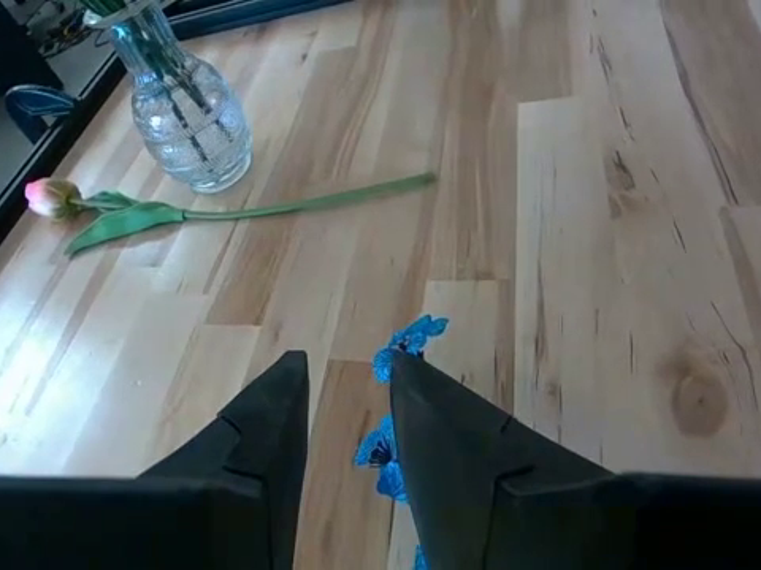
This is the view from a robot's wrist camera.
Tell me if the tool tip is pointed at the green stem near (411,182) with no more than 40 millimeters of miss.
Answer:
nope
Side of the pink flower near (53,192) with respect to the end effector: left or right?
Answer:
left
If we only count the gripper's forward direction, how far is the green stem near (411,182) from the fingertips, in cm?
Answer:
22.3 centimeters
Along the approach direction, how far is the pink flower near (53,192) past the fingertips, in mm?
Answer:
310 millimeters
